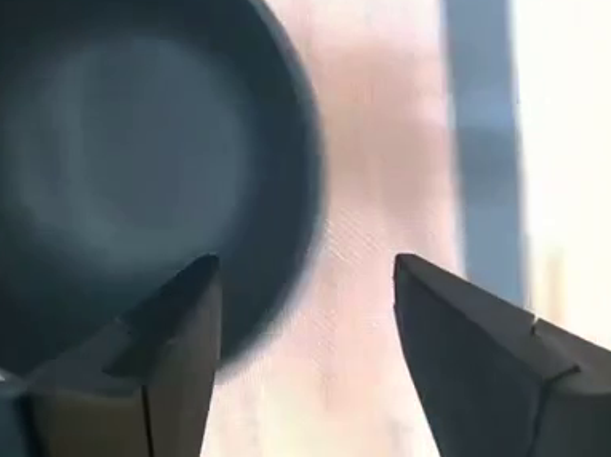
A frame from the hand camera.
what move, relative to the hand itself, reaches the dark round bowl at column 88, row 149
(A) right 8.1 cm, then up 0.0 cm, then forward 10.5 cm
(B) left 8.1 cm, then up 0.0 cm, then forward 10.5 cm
B
